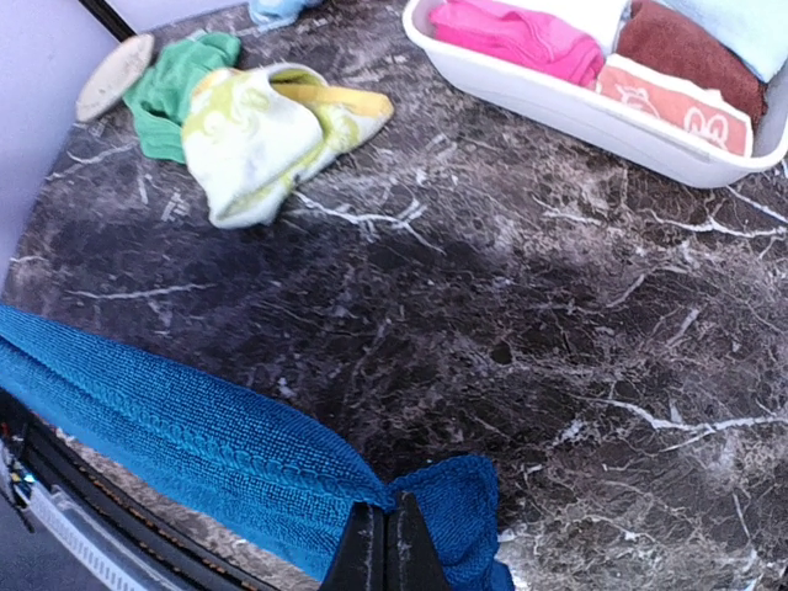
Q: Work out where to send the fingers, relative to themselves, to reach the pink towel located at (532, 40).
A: Right 125 mm, up 155 mm, forward 300 mm.
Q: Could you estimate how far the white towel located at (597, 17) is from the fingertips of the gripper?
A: Roughly 409 mm.
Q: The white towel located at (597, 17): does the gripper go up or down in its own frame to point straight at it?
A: Up.
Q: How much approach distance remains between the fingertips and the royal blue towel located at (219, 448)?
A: Roughly 17 mm.
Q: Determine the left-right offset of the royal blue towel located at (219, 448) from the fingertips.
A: Left 47 mm.
